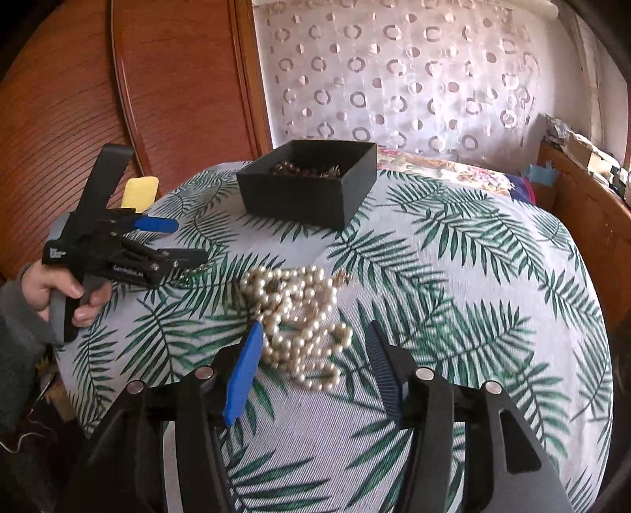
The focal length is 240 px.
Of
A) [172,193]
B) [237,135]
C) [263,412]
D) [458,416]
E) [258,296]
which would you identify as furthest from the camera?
[237,135]

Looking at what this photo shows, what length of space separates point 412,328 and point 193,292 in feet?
0.599

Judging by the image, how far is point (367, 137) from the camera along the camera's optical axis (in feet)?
6.088

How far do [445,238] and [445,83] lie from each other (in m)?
1.916

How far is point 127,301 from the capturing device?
0.200m

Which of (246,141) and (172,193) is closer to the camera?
(172,193)

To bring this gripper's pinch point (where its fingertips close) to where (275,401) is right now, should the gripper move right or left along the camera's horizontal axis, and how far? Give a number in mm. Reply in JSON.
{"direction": "left", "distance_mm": 24}

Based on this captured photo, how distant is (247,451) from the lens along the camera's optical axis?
0.104 meters

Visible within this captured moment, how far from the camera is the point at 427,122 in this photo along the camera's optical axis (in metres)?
1.543

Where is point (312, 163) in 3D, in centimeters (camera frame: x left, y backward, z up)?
(0.2, -32.3, 14.5)

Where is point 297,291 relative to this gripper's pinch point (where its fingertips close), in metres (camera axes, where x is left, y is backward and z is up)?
(0.014, -0.046, 0.018)

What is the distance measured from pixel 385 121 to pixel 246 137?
1.177m

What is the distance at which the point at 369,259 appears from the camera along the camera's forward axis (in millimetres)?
204

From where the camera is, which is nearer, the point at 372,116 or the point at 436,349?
the point at 436,349

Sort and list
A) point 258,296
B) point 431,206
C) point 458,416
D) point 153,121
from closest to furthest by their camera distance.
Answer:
point 458,416 < point 258,296 < point 431,206 < point 153,121

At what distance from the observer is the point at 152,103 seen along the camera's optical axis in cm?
63.1

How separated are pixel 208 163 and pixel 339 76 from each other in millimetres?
1390

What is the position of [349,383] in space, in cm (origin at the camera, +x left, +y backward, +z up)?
(-2.1, -13.1, -6.9)

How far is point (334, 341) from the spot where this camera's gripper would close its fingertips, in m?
0.029

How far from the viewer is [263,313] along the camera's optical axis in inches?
6.42

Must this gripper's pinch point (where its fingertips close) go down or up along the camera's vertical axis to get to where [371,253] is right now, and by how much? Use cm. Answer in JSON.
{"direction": "up", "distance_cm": 4.8}

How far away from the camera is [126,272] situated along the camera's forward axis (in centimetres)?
14.8

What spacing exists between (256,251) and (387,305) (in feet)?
0.430

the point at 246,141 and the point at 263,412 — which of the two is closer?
the point at 263,412

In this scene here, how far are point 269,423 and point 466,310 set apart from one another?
155 millimetres

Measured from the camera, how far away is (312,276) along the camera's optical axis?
187 mm

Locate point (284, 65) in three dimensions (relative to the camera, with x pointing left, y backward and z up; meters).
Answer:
(0.264, -1.616, 1.799)
